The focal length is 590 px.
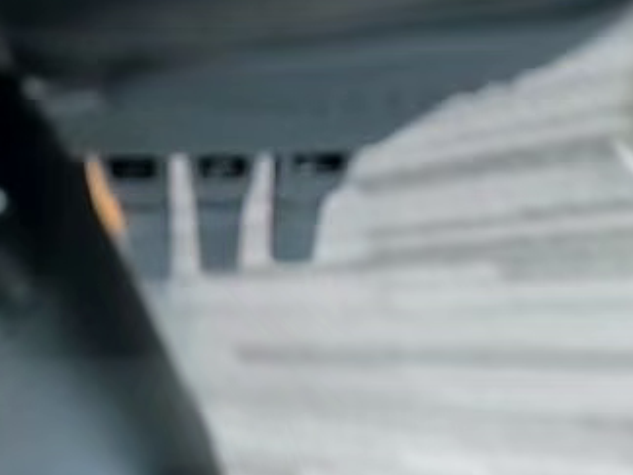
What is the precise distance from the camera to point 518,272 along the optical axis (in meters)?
0.67

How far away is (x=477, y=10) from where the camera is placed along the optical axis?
60 millimetres

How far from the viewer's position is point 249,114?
0.07m

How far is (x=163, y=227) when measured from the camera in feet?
0.44

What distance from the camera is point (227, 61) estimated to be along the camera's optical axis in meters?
0.06

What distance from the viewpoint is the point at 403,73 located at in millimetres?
67

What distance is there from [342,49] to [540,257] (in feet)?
2.10

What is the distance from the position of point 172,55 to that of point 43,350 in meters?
0.04

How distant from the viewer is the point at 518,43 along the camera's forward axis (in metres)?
0.07

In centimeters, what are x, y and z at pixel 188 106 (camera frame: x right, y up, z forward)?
(-1.5, 1.5, 6.8)

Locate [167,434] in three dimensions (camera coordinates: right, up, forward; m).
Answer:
(-0.020, -0.026, 0.074)

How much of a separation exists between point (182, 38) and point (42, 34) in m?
0.01

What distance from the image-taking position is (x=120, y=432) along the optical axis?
0.225 ft

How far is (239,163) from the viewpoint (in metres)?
0.12

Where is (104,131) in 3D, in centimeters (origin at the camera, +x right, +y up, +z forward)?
(-2.8, 1.4, 7.5)
